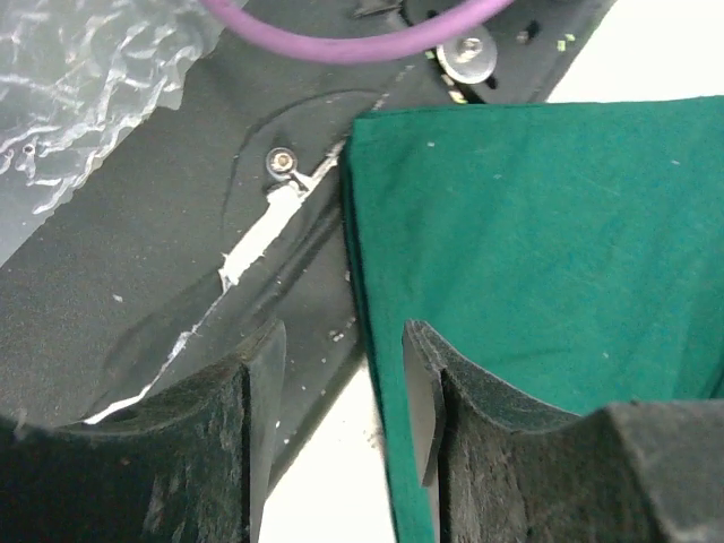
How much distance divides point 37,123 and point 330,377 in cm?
14.2

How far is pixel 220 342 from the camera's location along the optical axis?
0.564ft

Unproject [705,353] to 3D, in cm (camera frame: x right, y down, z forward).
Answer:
(20.9, 4.9, 26.9)

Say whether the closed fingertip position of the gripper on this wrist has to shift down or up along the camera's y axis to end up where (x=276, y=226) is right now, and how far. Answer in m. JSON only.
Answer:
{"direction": "up", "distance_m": 0.037}

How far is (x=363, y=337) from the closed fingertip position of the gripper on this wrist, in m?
0.05

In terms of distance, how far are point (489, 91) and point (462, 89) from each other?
0.046 feet

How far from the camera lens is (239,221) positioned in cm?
17.4

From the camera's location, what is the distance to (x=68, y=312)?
6.05 inches

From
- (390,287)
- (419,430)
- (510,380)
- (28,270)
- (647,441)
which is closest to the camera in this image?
(647,441)

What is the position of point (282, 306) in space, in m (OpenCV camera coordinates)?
(-0.033, 0.013, 0.182)

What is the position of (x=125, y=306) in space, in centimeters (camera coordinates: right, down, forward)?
(-8.6, 1.2, 16.0)

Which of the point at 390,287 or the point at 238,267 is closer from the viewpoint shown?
the point at 238,267

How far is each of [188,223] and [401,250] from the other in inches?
3.44

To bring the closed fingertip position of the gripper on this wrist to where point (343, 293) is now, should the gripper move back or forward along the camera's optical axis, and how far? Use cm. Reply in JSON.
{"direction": "forward", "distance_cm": 4.3}

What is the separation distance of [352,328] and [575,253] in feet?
0.41

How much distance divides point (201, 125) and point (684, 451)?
6.88 inches

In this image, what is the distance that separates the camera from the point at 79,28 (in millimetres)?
153

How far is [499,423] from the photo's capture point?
0.06m

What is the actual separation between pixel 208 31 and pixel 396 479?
20.2cm

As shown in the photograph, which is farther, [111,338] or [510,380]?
[510,380]

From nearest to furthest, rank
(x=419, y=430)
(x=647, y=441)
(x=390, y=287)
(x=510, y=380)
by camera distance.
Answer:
(x=647, y=441) < (x=419, y=430) < (x=390, y=287) < (x=510, y=380)

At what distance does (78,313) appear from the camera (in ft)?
0.51

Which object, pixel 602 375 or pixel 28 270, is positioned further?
pixel 602 375

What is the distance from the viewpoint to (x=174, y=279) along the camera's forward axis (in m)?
0.17

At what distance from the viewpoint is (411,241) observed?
7.77 inches

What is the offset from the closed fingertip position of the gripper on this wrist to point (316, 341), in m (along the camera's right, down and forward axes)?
(-0.013, 0.010, 0.039)

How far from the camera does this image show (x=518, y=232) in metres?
0.22
